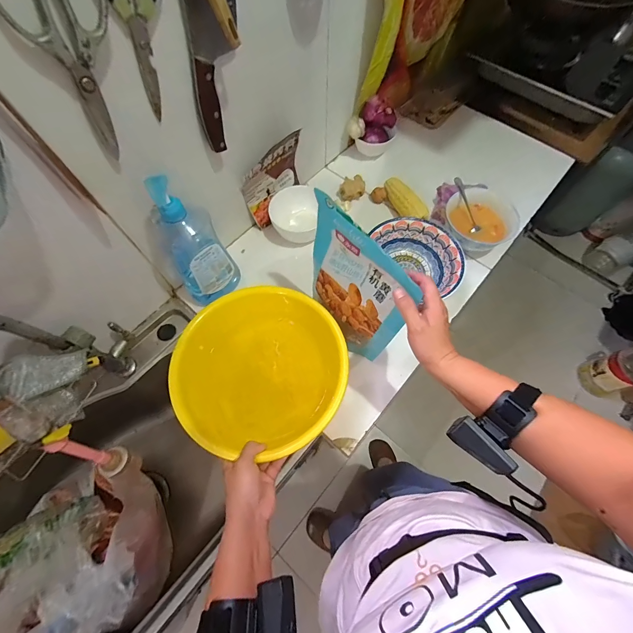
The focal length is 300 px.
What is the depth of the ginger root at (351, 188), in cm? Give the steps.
Edges: (337, 191), (365, 191)
True span ≈ 7.0 cm
Span in the image = 365 − 337 = 28 px
Distance from the camera = focal length × true span / span in the image = 300 × 7.0 / 28 = 75.0 cm
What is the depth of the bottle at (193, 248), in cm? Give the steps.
Edges: (151, 176), (222, 296)
True span ≈ 25.0 cm
Span in the image = √((222 − 151)² + (296 − 176)²) = 139 px
Distance from the camera = focal length × true span / span in the image = 300 × 25.0 / 139 = 54.0 cm
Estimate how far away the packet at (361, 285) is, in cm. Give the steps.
Edges: (314, 194), (422, 302)
True span ≈ 25.0 cm
Span in the image = √((422 − 314)² + (302 − 194)²) = 153 px
Distance from the camera = focal length × true span / span in the image = 300 × 25.0 / 153 = 49.0 cm
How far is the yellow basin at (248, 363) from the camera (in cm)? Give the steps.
Edges: (168, 374), (349, 374)
True span ≈ 31.9 cm
Span in the image = 349 − 168 = 181 px
Distance from the camera = focal length × true span / span in the image = 300 × 31.9 / 181 = 52.9 cm
